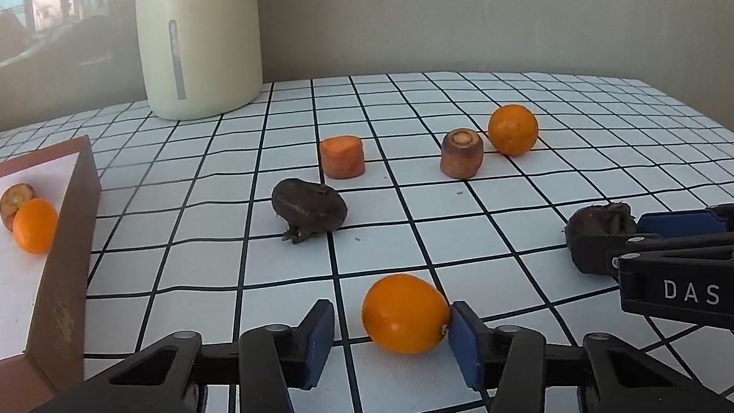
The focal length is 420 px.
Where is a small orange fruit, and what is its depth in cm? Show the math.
Position in the image: (406, 316)
Opposite edges: (365, 298), (446, 331)
Apparent size = √((446 − 365)² + (331 − 298)²) = 87 px
True size ≈ 3.1 cm
Distance = focal length × true size / apparent size = 420 × 3.1 / 87 = 15.0 cm
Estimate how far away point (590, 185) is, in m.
0.279
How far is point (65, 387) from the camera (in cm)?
10.8
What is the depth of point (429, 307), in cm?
13.8
